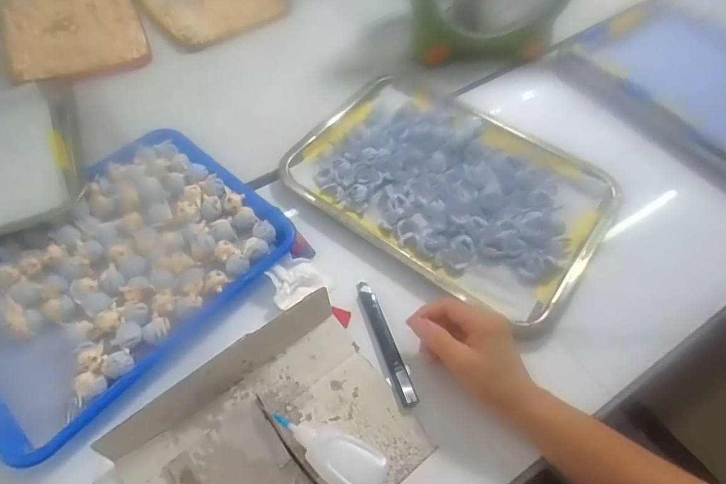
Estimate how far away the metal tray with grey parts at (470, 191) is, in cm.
53.8
